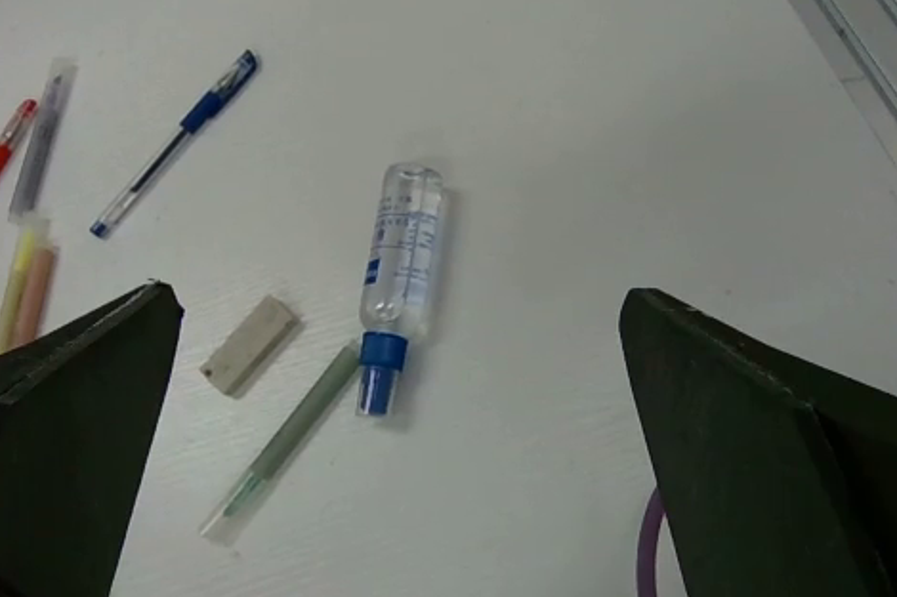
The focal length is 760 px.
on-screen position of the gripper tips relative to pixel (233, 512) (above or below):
Above.
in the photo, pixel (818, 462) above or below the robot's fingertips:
Below.
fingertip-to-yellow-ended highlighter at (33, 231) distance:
15 inches.
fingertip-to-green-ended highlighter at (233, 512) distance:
11 inches.
